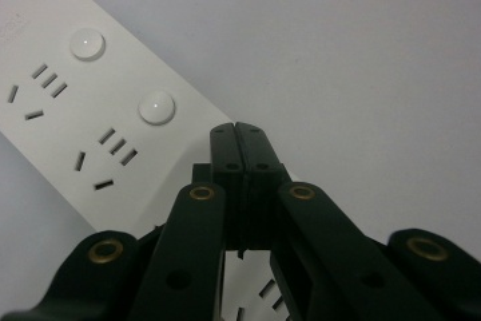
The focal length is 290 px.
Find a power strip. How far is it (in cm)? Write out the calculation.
Pixel: (106, 119)
Opposite edges: (32, 162), (138, 40)
Span in pixels = √((138 − 32)² + (162 − 40)²) = 162 px
Real span ≈ 6.6 cm
Distance = focal length × real span / span in pixels = 290 × 6.6 / 162 = 11.8 cm
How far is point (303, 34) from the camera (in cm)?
15.7
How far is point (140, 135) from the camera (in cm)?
11.5
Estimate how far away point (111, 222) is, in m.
0.109
